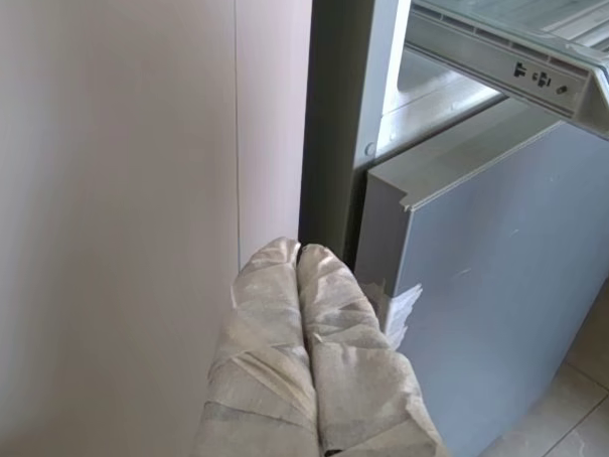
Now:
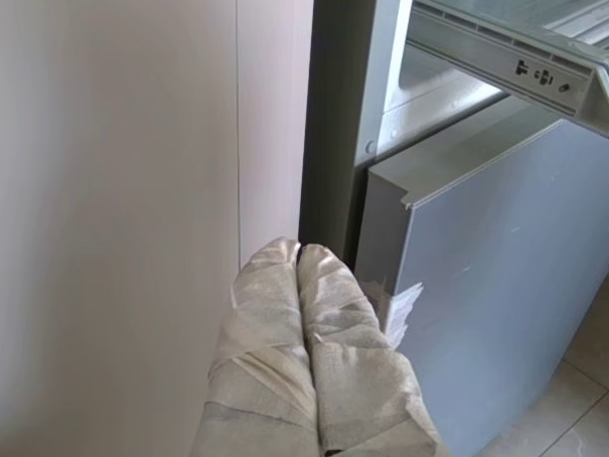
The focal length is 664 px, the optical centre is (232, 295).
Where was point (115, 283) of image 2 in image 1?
[115, 285]
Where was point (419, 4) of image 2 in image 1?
[417, 6]
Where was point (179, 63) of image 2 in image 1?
[178, 67]
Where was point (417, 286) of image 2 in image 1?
[416, 288]
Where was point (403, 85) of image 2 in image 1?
[401, 87]
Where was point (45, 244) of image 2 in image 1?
[45, 246]
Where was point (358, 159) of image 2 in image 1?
[357, 161]
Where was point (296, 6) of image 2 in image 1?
[294, 9]
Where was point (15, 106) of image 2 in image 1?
[15, 109]
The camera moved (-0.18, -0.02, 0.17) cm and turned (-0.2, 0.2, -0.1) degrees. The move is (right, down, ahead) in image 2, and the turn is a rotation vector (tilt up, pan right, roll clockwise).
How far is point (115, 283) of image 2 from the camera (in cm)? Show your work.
In image 1: (115, 285)
Lens distortion: small
Corrected for the turn = (115, 285) rotated by (0.2, -0.2, 0.1) degrees = (113, 282)
Shift in x = 113 - 115 = -2 px, too small to triangulate
Estimated depth ≈ 47.1 cm
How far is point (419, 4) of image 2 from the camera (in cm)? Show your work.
In image 1: (417, 6)
Lens distortion: small
Corrected for the turn = (417, 6) rotated by (0.2, -0.2, 0.1) degrees = (415, 4)
Shift in x = 415 - 419 = -4 px, too small to triangulate
Estimated depth ≈ 49.9 cm
